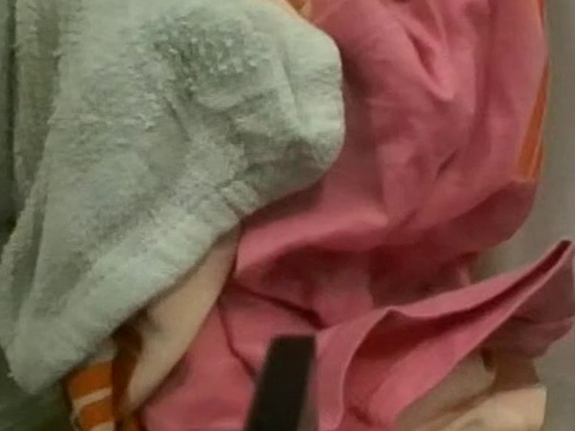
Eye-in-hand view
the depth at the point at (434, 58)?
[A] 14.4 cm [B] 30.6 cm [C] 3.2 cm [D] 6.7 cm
B
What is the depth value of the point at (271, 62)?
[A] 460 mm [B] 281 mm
B
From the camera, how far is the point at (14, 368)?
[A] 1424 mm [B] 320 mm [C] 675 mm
B
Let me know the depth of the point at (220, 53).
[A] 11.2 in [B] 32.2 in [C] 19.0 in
A
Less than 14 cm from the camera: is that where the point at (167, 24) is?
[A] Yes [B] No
B
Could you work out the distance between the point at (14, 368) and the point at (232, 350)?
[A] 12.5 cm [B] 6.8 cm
B
